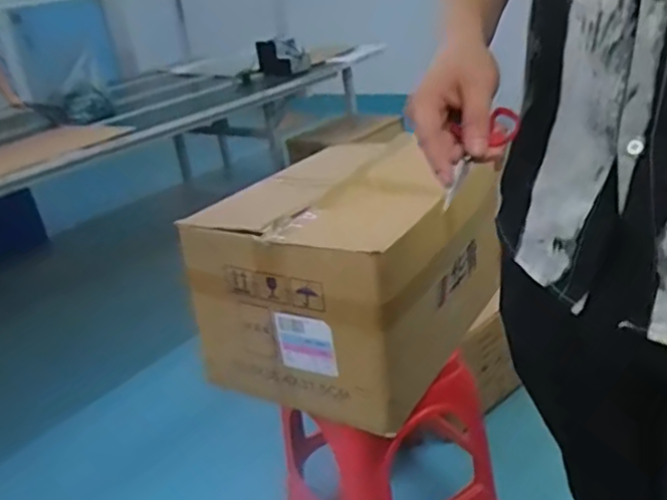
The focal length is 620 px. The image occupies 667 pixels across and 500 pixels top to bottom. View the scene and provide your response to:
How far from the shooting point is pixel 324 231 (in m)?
0.982

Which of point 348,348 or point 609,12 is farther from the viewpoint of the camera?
point 348,348

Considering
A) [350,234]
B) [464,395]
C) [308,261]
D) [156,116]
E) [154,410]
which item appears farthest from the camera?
[156,116]

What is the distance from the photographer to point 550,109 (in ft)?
1.856

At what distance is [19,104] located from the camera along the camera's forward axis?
177.5 centimetres

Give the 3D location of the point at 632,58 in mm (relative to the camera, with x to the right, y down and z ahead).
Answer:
(230, -148, 480)

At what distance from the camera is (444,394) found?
3.641ft

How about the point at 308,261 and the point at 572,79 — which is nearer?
the point at 572,79

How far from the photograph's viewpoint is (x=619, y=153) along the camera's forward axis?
0.501m

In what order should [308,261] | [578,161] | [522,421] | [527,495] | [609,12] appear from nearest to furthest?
[609,12] < [578,161] < [308,261] < [527,495] < [522,421]

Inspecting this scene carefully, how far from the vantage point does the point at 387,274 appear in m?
0.852

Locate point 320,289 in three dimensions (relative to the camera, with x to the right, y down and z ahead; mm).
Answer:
(-18, 57, 899)

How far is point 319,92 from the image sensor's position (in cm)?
254.2

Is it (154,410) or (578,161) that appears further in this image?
(154,410)

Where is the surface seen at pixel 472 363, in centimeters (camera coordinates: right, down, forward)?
(32.2, 26.4, 144.1)

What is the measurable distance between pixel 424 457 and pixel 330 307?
2.299ft

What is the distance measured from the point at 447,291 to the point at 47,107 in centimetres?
136.9

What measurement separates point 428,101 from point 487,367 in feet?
3.436

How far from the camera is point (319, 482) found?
1.419 metres

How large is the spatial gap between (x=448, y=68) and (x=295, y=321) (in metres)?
0.506

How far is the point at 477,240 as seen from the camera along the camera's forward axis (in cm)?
110.2

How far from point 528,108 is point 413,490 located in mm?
1023

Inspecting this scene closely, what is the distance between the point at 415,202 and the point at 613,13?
568mm
